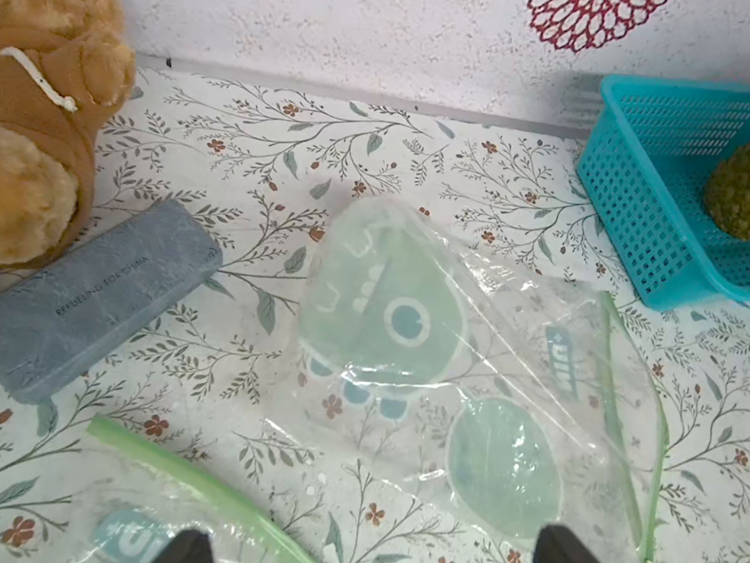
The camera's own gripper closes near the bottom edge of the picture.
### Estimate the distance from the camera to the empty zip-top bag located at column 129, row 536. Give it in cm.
31.6cm

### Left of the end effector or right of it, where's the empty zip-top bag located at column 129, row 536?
Left

